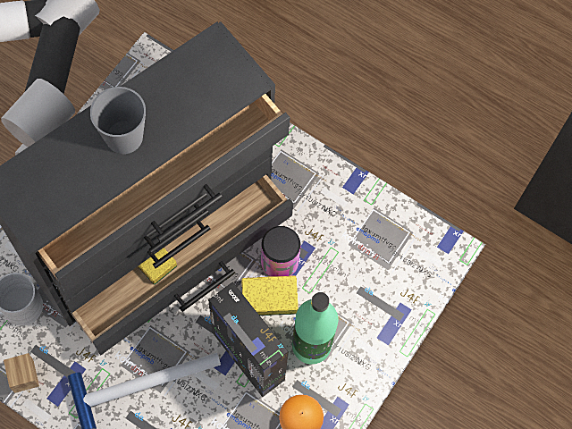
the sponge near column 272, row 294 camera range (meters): 2.2
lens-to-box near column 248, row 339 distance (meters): 2.0
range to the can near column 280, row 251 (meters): 2.2
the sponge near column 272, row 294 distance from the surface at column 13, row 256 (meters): 0.5
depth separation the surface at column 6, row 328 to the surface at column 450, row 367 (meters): 1.0
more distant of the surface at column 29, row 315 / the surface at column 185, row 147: surface at column 29, row 315
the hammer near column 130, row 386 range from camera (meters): 2.1
